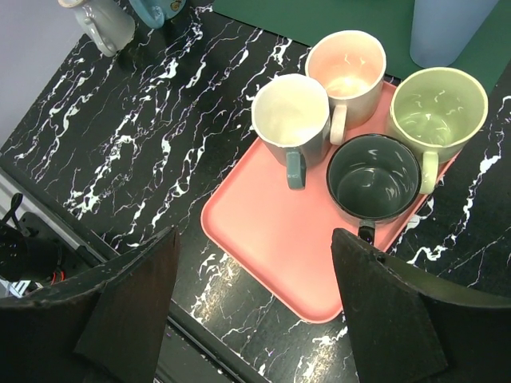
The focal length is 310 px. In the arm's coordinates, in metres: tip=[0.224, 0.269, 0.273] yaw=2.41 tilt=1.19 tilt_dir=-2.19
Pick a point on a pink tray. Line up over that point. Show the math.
Pink tray: pixel (274, 227)
Where the gripper would land: (316, 270)
Error right in the picture ~ -0.051 m
Error up in the picture ~ 0.057 m
Picture right, in the arm's axes = (cos(yaw), sin(yaw)) = (cos(2.41), sin(2.41)) = (-0.744, 0.668)
Picture up, in the arm's axes = (-sin(yaw), cos(yaw)) = (-0.668, -0.744)
Move = error right * picture right + error up * picture up = -0.051 * (-0.744, 0.668) + 0.057 * (-0.668, -0.744) = (0.000, -0.076) m
Target = tip + move = (0.224, 0.269) + (0.000, -0.076) = (0.224, 0.193) m
Distance to move = sqrt(0.000**2 + (-0.076)**2) = 0.076 m
Lined up before the move (within 0.02 m)? 0.076 >= 0.02, so no
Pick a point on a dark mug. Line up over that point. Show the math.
Dark mug: pixel (373, 171)
Where the gripper would land: (316, 270)
Error right in the picture ~ 0.078 m
Error up in the picture ~ 0.114 m
Picture right, in the arm's axes = (cos(yaw), sin(yaw)) = (cos(2.41), sin(2.41)) = (-0.744, 0.668)
Picture up, in the arm's axes = (-sin(yaw), cos(yaw)) = (-0.668, -0.744)
Move = error right * picture right + error up * picture up = 0.078 * (-0.744, 0.668) + 0.114 * (-0.668, -0.744) = (-0.134, -0.033) m
Target = tip + move = (0.224, 0.269) + (-0.134, -0.033) = (0.090, 0.236) m
Distance to move = sqrt((-0.134)**2 + (-0.033)**2) = 0.138 m
Lined up before the move (within 0.02 m)? 0.138 >= 0.02, so no
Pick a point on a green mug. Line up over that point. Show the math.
Green mug: pixel (439, 105)
Where the gripper would land: (316, 270)
Error right in the picture ~ 0.155 m
Error up in the picture ~ 0.176 m
Picture right, in the arm's axes = (cos(yaw), sin(yaw)) = (cos(2.41), sin(2.41)) = (-0.744, 0.668)
Picture up, in the arm's axes = (-sin(yaw), cos(yaw)) = (-0.668, -0.744)
Move = error right * picture right + error up * picture up = 0.155 * (-0.744, 0.668) + 0.176 * (-0.668, -0.744) = (-0.233, -0.027) m
Target = tip + move = (0.224, 0.269) + (-0.233, -0.027) = (-0.009, 0.242) m
Distance to move = sqrt((-0.233)**2 + (-0.027)**2) = 0.235 m
Lined up before the move (within 0.02 m)? 0.235 >= 0.02, so no
